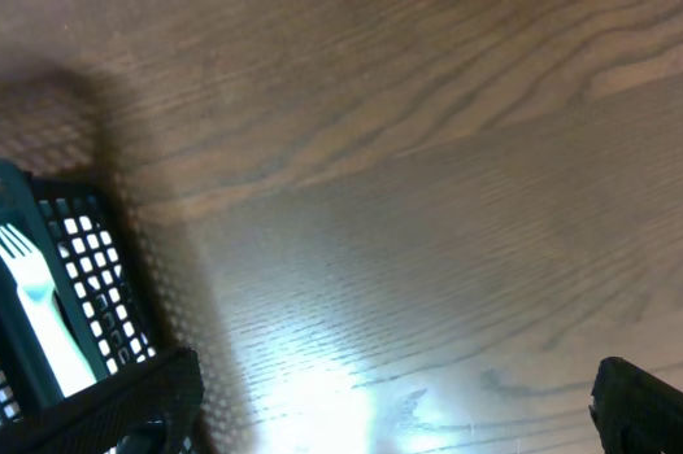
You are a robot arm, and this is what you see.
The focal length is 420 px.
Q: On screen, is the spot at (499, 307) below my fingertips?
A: no
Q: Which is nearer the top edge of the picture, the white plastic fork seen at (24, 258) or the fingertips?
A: the white plastic fork seen at (24, 258)
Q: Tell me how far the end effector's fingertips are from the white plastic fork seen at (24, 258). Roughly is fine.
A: 12 in
